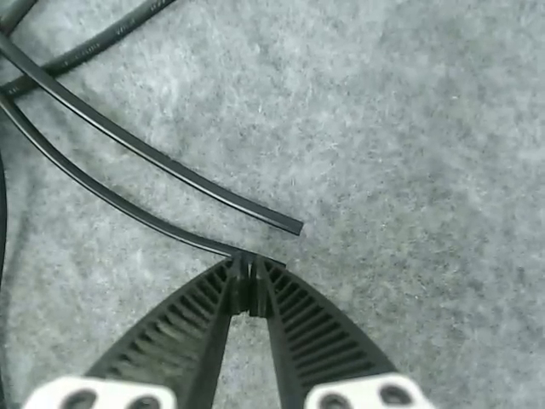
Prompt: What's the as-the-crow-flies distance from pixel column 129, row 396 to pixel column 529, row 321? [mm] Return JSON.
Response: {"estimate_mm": 157}

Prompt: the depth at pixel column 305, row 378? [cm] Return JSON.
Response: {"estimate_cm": 8.1}

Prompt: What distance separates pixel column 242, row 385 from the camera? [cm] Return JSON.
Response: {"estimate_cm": 14.7}

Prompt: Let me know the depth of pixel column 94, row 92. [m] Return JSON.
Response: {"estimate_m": 0.149}

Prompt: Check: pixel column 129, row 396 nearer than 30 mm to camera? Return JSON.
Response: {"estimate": false}

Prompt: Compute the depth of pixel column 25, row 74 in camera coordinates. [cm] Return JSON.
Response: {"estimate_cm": 14.6}

